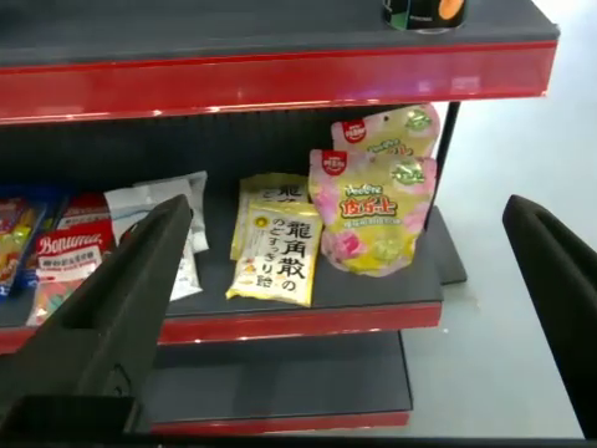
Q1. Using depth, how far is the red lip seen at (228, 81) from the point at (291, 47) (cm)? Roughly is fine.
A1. 5

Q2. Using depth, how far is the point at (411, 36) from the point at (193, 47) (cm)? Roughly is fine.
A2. 16

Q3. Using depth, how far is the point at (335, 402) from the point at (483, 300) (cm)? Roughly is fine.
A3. 55

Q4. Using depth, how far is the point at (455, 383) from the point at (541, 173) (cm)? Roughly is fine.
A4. 89

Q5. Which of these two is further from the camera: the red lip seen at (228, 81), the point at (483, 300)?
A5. point at (483, 300)

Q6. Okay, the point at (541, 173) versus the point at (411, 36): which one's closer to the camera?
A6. point at (411, 36)

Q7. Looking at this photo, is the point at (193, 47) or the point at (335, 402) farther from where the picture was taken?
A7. point at (335, 402)

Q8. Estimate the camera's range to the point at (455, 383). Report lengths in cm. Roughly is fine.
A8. 105

